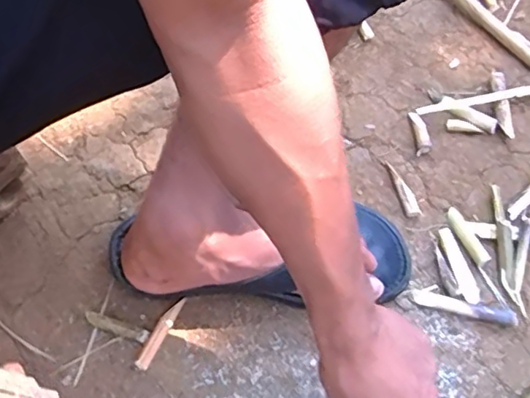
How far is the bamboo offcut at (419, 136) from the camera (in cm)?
65.5
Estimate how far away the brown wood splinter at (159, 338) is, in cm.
54.3
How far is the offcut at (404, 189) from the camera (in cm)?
61.9
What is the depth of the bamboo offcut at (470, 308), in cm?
55.8
